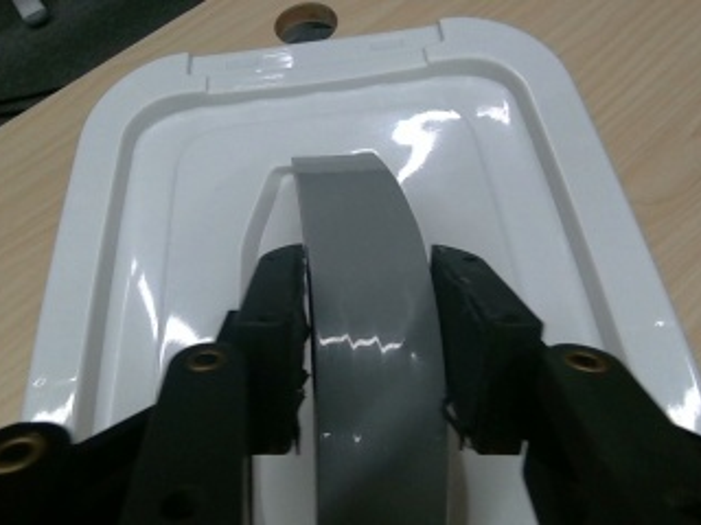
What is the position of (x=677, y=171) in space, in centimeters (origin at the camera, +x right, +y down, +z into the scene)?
(19.9, -5.5, 29.7)

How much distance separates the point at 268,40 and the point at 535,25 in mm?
201

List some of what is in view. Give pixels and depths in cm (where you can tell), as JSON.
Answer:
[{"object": "lid", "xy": [136, 219]}, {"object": "grey arched handle", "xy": [358, 243], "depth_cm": 10.3}]

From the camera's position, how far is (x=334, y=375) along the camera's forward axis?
0.087 m

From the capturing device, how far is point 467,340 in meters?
0.081

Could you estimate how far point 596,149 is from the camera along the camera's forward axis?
178 millimetres

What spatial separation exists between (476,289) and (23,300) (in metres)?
0.297

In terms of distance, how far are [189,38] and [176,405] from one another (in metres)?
0.384

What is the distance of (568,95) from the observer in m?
0.190

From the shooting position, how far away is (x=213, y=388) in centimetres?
6.4

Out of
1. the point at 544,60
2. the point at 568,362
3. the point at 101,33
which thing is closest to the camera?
the point at 568,362

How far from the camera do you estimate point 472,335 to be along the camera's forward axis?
0.264 ft

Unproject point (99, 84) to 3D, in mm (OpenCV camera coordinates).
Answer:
(-194, -138, 357)

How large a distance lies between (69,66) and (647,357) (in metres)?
1.534

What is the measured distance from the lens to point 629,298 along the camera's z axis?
14.3 cm

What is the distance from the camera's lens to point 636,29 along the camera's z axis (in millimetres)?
348

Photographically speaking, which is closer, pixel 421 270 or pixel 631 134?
pixel 421 270

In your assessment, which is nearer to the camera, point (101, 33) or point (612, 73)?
point (612, 73)
